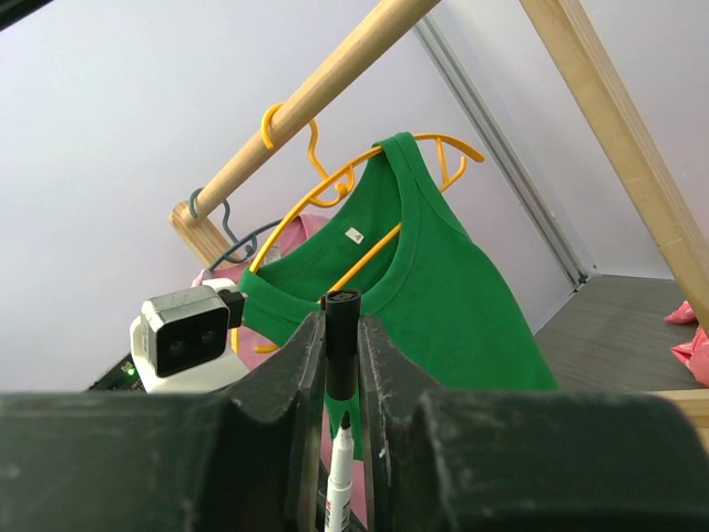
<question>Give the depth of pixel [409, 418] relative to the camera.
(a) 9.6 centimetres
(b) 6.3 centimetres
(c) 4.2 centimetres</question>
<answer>c</answer>
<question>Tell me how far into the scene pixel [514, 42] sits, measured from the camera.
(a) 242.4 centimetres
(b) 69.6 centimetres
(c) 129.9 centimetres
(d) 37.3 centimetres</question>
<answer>b</answer>
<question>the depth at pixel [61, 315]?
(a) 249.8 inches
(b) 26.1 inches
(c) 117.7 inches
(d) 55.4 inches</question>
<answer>b</answer>
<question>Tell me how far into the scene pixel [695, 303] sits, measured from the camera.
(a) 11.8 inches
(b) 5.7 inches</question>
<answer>a</answer>
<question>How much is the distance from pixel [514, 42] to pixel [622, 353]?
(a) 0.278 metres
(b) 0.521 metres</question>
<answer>b</answer>
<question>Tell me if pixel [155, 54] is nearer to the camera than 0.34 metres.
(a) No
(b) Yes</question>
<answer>a</answer>
